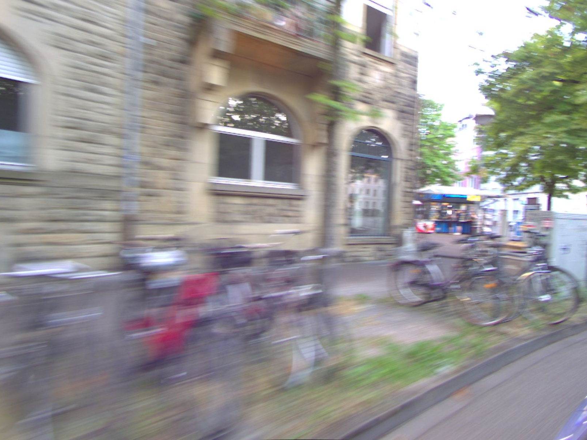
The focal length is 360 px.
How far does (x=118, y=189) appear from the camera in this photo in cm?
649

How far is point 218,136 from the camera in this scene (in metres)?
10.4

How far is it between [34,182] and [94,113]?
1408 mm

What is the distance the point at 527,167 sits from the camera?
1842cm

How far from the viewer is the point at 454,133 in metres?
28.2

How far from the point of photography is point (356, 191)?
52.6 feet

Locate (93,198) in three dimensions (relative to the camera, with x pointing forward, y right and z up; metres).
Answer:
(6.16, -3.31, 0.35)

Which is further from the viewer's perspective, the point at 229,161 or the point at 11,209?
the point at 229,161

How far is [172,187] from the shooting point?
6997 millimetres

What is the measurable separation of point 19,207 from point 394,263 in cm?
565

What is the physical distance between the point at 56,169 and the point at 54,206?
1.86ft

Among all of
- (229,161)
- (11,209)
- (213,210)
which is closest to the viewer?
(11,209)

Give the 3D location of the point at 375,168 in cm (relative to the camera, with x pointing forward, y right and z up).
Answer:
(1315, 299, 181)

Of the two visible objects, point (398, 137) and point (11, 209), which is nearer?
point (11, 209)

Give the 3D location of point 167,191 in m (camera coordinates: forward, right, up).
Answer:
(6.95, -2.37, 0.52)

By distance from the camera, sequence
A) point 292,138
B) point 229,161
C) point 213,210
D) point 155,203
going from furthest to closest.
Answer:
point 229,161 → point 292,138 → point 213,210 → point 155,203

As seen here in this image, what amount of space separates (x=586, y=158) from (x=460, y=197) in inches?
407

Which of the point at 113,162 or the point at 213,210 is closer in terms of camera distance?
the point at 113,162

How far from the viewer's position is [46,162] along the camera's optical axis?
5764 millimetres

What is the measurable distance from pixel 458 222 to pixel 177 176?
21252 mm

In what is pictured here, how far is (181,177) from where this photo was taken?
708 cm

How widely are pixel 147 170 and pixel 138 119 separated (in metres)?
0.89

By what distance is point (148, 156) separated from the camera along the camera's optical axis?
6745 millimetres
